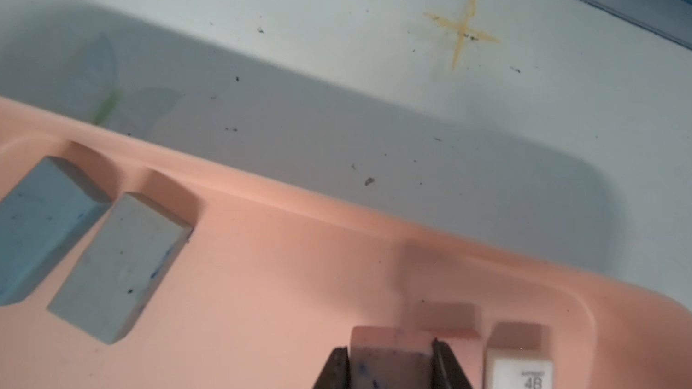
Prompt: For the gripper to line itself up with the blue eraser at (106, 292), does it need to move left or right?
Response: Left.

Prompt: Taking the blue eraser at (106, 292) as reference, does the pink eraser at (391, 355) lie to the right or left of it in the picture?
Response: Right.

